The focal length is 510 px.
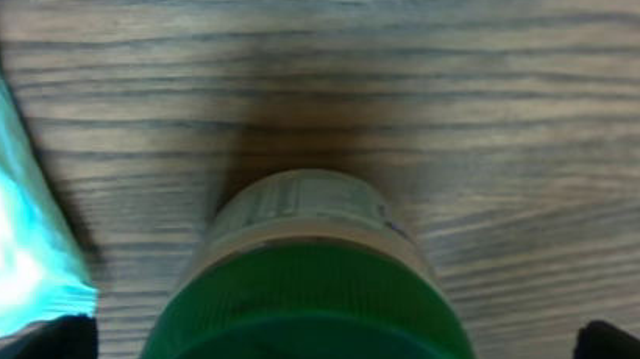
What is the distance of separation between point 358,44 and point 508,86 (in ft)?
0.152

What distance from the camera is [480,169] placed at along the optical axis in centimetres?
15.4

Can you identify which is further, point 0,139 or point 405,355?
point 0,139

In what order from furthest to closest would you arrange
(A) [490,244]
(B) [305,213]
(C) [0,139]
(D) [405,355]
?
(A) [490,244]
(C) [0,139]
(B) [305,213]
(D) [405,355]

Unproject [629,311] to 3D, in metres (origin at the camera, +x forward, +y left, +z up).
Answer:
(0.167, -0.104, -0.044)

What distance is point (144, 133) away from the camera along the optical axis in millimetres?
150

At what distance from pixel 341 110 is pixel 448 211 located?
0.046 meters

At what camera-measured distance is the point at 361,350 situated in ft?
0.227

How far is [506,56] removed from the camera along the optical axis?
145 mm

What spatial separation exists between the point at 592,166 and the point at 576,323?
54mm

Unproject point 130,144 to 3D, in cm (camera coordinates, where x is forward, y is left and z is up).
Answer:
(15.1, 5.6, 1.1)

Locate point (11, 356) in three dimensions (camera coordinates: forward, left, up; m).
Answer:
(0.076, 0.045, -0.026)

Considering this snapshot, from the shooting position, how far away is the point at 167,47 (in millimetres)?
144

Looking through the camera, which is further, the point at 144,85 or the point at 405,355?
the point at 144,85

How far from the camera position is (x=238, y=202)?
137 mm

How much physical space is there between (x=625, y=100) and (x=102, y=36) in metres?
0.155

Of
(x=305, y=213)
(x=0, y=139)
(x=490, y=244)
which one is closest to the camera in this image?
(x=305, y=213)

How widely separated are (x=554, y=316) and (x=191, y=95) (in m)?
0.136

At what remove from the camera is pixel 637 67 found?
146 mm

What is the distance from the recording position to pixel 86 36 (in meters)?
0.143

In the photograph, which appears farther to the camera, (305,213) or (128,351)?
(128,351)

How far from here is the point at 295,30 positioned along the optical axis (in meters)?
0.143

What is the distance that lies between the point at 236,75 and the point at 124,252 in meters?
0.065
